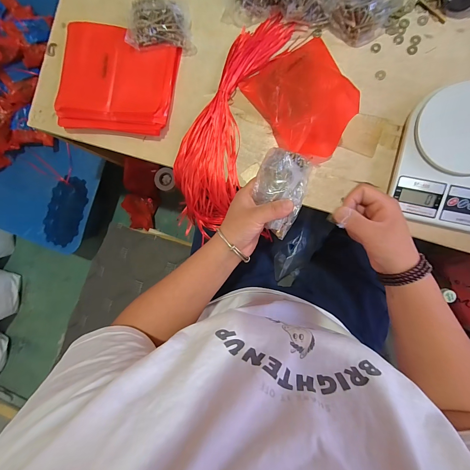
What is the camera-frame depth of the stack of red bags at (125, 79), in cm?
47.7
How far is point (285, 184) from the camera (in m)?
0.331
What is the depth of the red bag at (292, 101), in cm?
42.2
